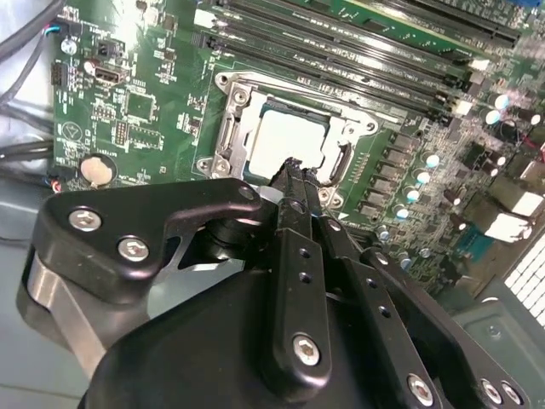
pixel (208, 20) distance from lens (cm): 16.7
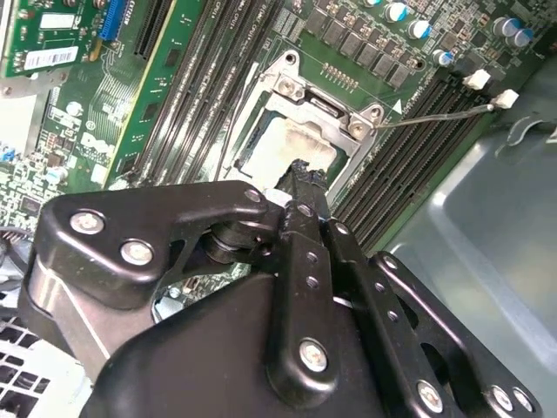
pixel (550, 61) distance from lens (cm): 18.1
